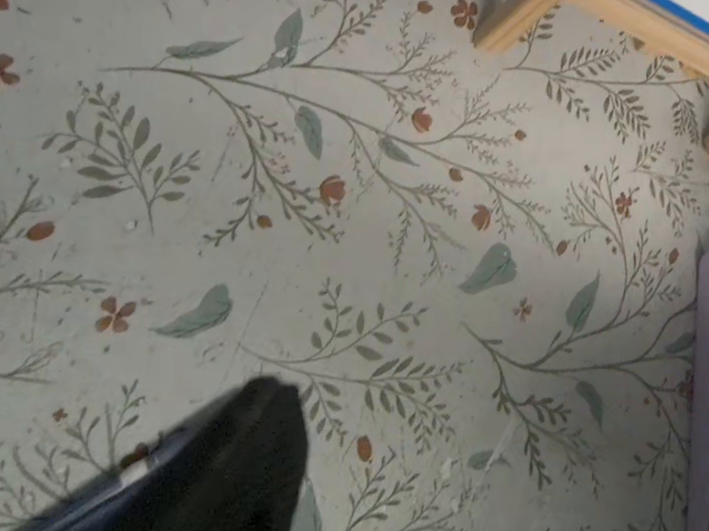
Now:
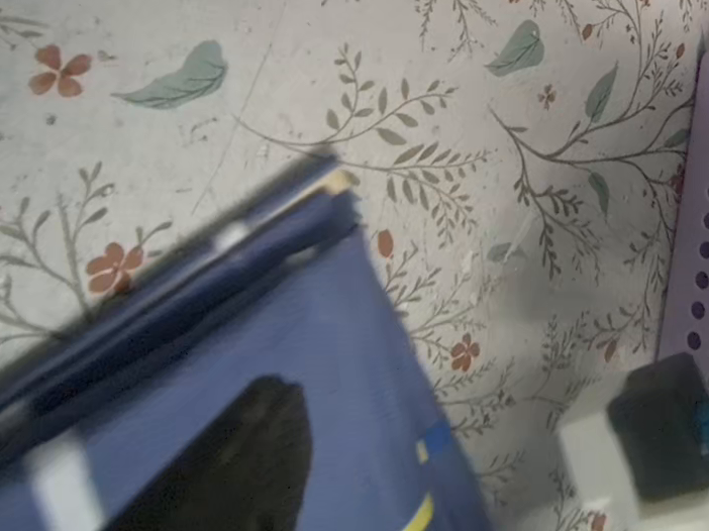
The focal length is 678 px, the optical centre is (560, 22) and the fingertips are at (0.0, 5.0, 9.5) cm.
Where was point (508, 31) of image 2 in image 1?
[478, 255]
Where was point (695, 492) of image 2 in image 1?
out of view
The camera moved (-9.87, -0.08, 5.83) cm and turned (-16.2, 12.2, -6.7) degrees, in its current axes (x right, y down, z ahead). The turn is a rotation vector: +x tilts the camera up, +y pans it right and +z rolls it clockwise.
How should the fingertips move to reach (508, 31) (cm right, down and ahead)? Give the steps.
In image 1: (478, 255)
Lens distortion: small
With the camera's turn undone = (478, 255) rotated by (16.2, -12.2, 6.7) degrees = (317, 42)
Disparity in x = 317 - 508 = -191 px
Pixels from centre = 317 - 560 = -243 px
Depth = (focal length * move right - pixels from centre * move ahead) / disparity = (678 * (-9.87) - (-243) * 5.83) / (-191) = (-6691.86 - (-1416.69)) / (-191) = -5275.17 / (-191) = 27.6 cm
Right of the camera = (x - centre x) * depth / focal length = (508 - 560) * 27.6 / 678 = -2.1 cm
Down from the camera = (y - centre y) * depth / focal length = (31 - 22) * 27.6 / 678 = 0.4 cm
From the fingertips = (right, down, depth) - fingertips = (-2.1, 0.4, 27.6) - (0.0, 5.0, 9.5) = (-2.1, -4.6, 18.1) cm
Between the fingers? no
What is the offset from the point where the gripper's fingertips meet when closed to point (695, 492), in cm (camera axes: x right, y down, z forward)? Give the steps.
In image 1: out of view, so can't triangulate
Depth ≈ 21.2 cm
Right of the camera ≈ 4.2 cm
Down from the camera ≈ 13.8 cm
From the fingertips = (right, down, depth) - fingertips = (4.2, 13.8, 21.2) - (0.0, 5.0, 9.5) = (4.2, 8.8, 11.7) cm
Between the fingers? no
